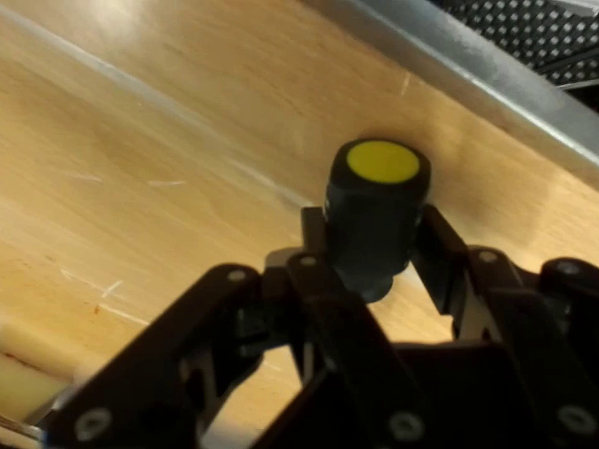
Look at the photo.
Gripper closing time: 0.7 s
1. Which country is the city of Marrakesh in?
Morocco
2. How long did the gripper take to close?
0.7 s
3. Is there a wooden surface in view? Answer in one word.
Yes
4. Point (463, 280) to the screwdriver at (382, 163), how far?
The distance from point (463, 280) to the screwdriver at (382, 163) is 4.3 cm.
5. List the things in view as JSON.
["black gripper", "black object with a yellow end", "wooden surface", "metal edge", "black textured surface"]
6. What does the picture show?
A black robotic gripper is at a black object with a round yellow end, above a scratched wooden surface with a metal edge.
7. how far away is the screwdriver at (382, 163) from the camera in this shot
Judging by eye, the screwdriver at (382, 163) is 14.2 cm from the camera.
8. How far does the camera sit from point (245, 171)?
The z-distance from the camera to point (245, 171) is 17.5 cm.
